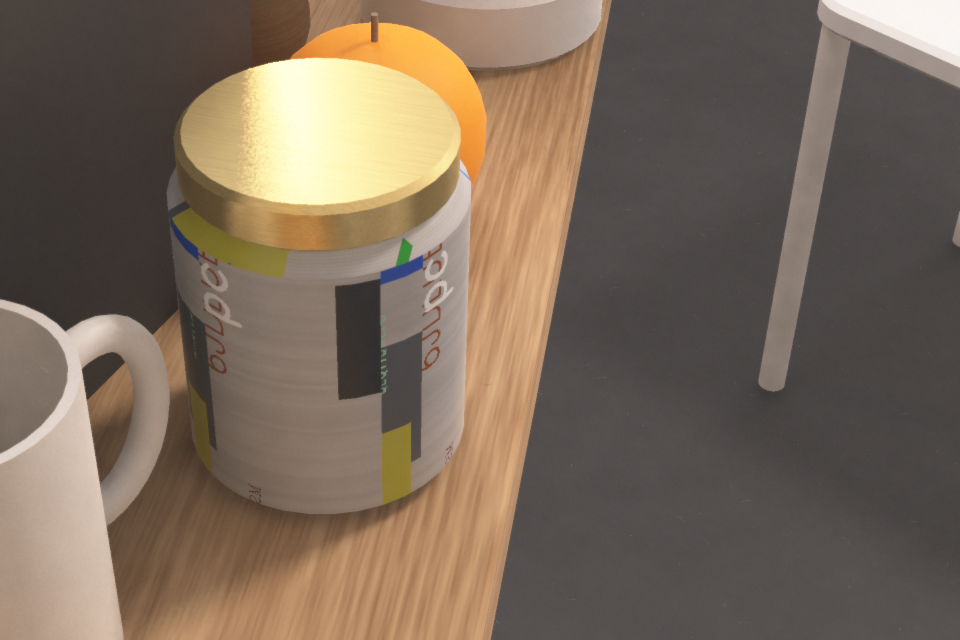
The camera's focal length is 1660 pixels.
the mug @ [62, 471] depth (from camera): 0.387 m.
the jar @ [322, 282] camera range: 0.433 m.
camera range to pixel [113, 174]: 0.506 m.
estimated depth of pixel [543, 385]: 1.769 m.
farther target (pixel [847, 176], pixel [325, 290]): Pixel [847, 176].
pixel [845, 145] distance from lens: 2.157 m.
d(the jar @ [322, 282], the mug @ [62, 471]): 0.085 m.
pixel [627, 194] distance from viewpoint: 2.054 m.
